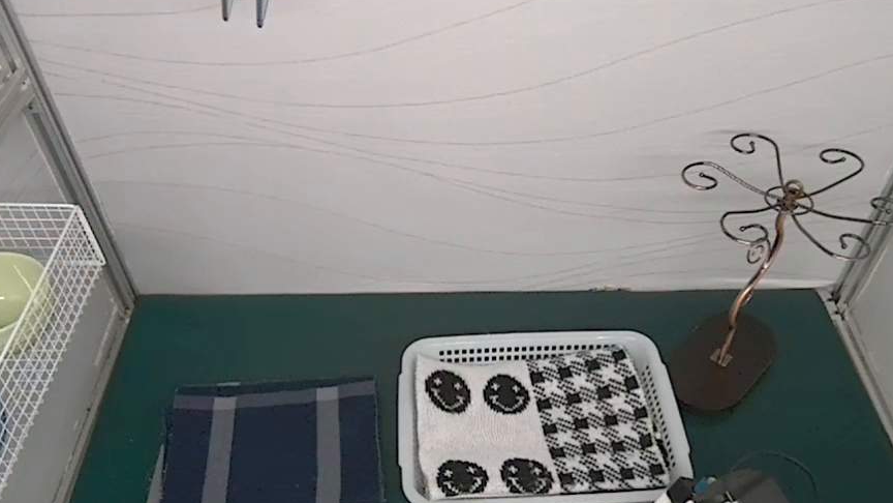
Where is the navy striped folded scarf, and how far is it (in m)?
(229, 452), 1.013 m
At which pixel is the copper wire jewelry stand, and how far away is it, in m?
(721, 362), 1.124 m
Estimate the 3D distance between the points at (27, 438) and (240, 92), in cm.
53.3
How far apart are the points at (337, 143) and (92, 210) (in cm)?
37.5
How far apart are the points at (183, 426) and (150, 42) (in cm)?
49.6
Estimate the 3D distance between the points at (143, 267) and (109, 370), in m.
0.17
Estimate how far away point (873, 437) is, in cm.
108.1
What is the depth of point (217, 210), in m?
1.14
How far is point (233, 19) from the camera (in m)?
0.75
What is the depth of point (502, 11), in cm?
91.7
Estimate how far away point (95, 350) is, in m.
1.18
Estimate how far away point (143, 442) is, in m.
1.04
